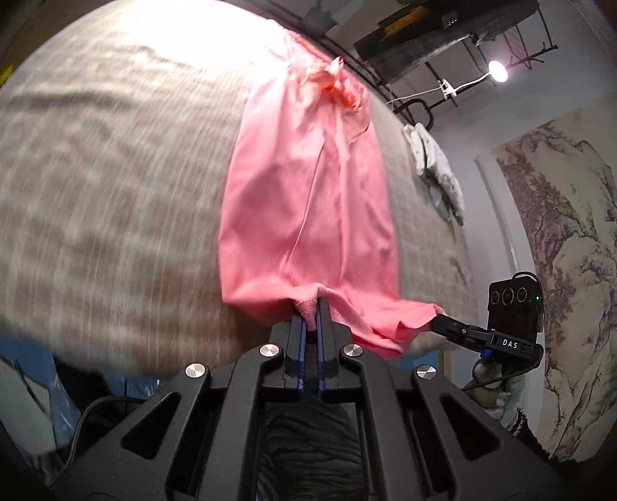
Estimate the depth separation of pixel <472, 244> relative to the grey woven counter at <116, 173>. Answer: 97.7 centimetres
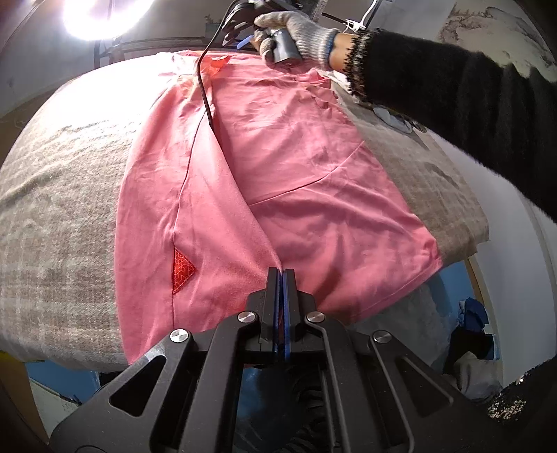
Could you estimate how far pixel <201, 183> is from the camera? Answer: 16.8 centimetres
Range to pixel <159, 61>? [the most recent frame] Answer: 31.5 centimetres
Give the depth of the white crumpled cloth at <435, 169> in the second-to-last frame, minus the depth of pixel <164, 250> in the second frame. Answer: 34.6 centimetres
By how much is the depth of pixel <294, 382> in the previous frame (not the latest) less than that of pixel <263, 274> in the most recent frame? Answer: 6.7 centimetres
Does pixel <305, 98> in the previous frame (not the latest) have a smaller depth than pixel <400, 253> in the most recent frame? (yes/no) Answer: no
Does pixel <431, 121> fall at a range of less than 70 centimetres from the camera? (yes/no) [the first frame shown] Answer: no
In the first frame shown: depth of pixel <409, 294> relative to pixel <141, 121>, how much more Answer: 16.0 centimetres
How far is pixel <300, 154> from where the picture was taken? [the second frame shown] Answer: 22.8 centimetres
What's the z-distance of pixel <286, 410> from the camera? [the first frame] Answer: 32.6 centimetres
